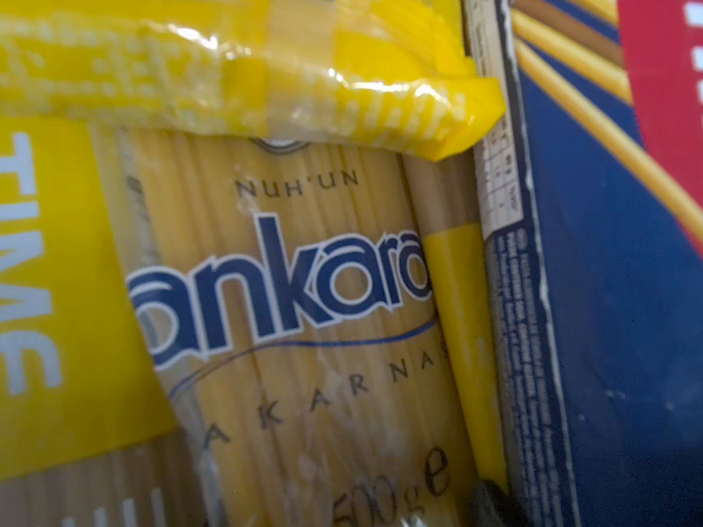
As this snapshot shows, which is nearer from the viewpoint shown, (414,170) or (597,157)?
(597,157)

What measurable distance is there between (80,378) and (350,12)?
90mm

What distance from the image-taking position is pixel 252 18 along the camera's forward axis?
76mm

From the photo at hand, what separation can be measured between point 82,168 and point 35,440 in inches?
2.14

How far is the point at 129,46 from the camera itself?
0.069 meters

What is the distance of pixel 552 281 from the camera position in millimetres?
77

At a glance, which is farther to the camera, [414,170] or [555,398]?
[414,170]

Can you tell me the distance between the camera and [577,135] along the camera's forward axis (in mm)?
79

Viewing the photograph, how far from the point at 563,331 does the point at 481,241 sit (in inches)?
1.07

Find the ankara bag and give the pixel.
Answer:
[302, 308]

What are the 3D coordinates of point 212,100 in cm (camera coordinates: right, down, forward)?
(-2.5, -2.7, 7.4)

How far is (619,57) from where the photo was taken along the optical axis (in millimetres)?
78

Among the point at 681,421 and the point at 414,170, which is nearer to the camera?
the point at 681,421

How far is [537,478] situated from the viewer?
0.247 ft

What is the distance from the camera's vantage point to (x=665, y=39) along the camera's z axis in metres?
0.077

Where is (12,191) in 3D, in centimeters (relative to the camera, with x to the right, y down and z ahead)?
(-7.2, -1.4, 9.0)

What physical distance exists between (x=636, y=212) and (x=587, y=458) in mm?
43

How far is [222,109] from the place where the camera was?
0.249 feet
